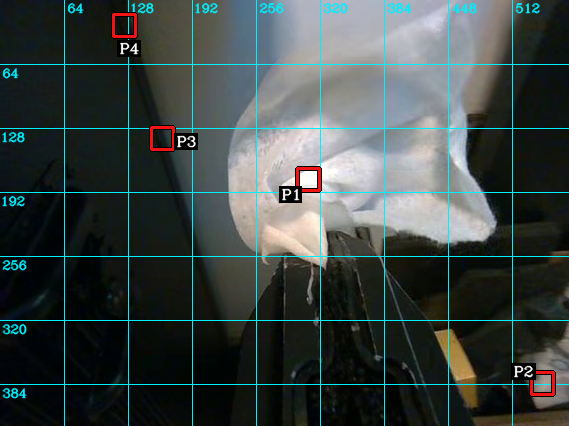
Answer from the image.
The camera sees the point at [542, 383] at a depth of 521 millimeters.
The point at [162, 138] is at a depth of 484 millimeters.
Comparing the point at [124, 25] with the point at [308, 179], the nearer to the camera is the point at [308, 179].
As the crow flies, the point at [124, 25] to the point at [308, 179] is 374 millimeters.
